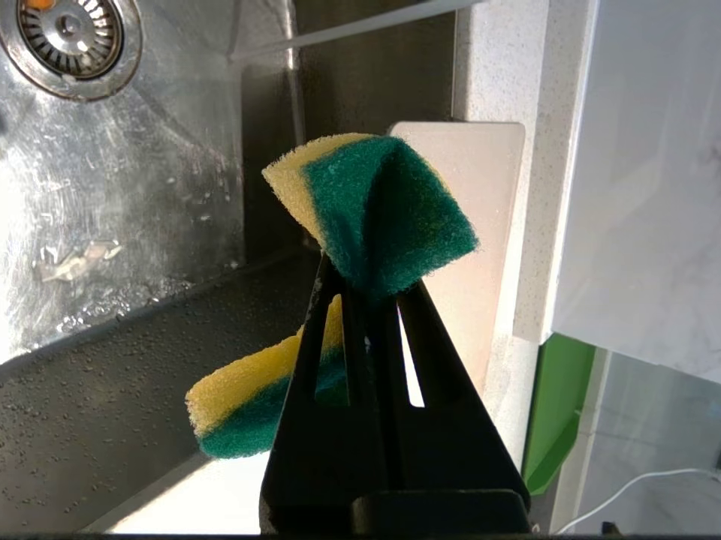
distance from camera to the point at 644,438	104.5cm
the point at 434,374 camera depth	9.6cm
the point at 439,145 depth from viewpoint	44.4cm
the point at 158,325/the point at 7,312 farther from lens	The point at 158,325
